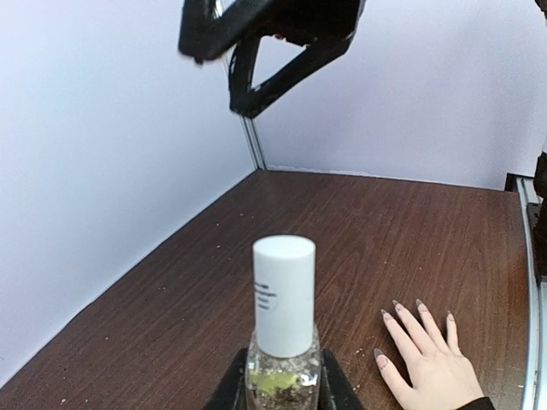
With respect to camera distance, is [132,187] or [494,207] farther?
[132,187]

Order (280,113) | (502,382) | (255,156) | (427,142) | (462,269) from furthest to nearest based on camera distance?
(255,156) → (280,113) → (427,142) → (462,269) → (502,382)

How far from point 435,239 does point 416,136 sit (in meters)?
0.272

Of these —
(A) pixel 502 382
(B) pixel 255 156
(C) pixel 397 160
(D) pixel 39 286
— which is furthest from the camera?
(B) pixel 255 156

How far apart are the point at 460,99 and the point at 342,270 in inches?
16.78

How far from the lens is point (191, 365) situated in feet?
1.109

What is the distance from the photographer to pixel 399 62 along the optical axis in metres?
0.511

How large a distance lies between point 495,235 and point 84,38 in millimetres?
876

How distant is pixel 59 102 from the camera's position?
1.398 feet

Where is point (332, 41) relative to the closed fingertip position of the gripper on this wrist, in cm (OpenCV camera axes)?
(2.8, -14.8, 4.4)

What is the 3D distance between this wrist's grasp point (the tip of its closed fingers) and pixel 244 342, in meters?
0.292

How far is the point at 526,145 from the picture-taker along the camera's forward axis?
1.465 ft

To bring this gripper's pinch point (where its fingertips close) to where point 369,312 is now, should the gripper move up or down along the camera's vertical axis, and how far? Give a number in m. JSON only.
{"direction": "down", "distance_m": 0.076}

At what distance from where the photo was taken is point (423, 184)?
569 millimetres

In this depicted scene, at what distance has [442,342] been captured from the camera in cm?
25.8

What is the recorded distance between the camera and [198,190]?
736 mm

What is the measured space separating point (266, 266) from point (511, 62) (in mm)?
622

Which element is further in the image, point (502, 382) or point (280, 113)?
point (280, 113)

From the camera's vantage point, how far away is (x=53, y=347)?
399 millimetres

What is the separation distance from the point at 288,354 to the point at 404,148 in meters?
0.641

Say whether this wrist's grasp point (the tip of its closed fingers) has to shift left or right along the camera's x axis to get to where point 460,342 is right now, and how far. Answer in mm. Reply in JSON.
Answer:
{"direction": "right", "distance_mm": 209}

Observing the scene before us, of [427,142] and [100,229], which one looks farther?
[427,142]

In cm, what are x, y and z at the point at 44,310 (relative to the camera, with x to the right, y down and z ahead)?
(-48.3, 19.9, 42.9)

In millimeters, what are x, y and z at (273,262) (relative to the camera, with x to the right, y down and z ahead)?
(-2, 11, 66)

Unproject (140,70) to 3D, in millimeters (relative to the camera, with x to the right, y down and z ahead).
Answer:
(-324, -331, 555)

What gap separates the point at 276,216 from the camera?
608 millimetres

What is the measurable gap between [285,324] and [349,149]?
681 millimetres
